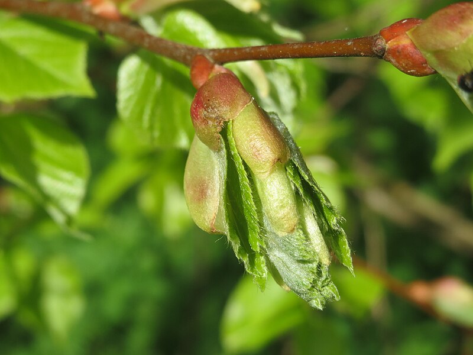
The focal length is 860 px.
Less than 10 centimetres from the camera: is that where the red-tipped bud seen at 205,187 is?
Yep.
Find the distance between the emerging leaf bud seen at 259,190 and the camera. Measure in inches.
It's 3.3 inches away.
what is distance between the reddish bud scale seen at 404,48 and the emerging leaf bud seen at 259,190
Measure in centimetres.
Somewhere around 1.9 centimetres.
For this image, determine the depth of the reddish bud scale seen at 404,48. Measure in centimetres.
It's roughly 8.1 centimetres from the lens.
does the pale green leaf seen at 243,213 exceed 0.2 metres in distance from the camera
Nope.
